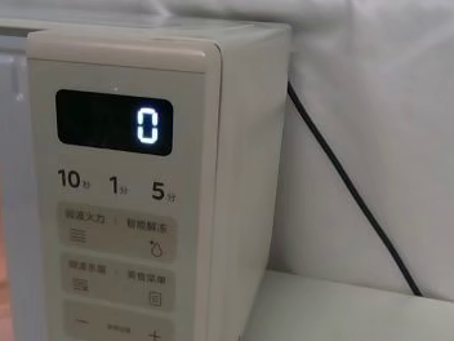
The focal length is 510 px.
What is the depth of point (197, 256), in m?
0.229
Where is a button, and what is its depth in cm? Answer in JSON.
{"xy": [92, 323], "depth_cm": 25.5}
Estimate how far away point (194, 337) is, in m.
0.246
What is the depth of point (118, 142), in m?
0.218
